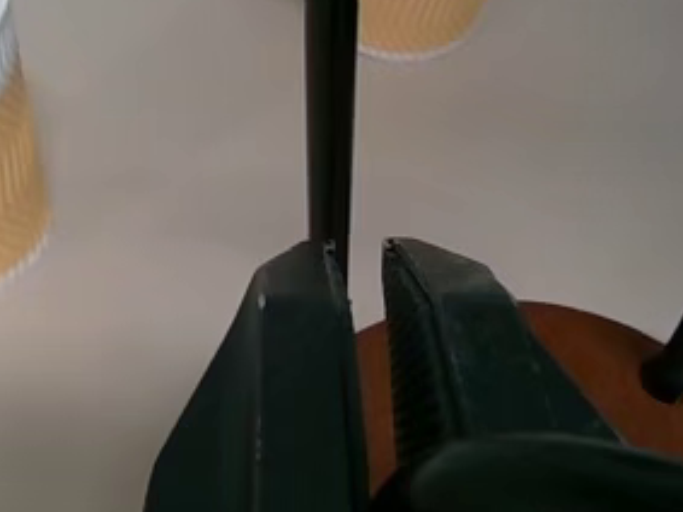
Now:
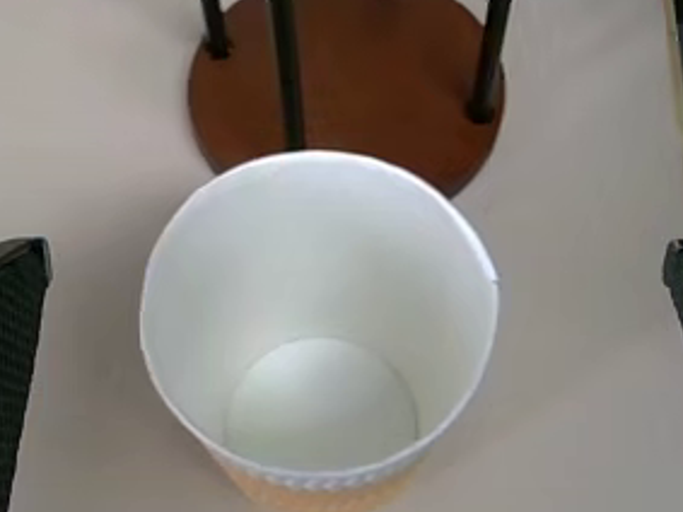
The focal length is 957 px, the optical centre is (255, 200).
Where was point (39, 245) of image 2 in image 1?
on the gripper
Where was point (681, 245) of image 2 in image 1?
on the gripper
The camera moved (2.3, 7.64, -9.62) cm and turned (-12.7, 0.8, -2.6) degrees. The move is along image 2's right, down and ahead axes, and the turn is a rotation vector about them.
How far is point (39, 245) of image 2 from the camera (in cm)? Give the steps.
Same point in image 1: it moves with the camera, so can't triangulate
Depth ~ 10.2 cm
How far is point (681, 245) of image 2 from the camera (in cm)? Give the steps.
Same point in image 1: it moves with the camera, so can't triangulate
Depth ~ 10.1 cm
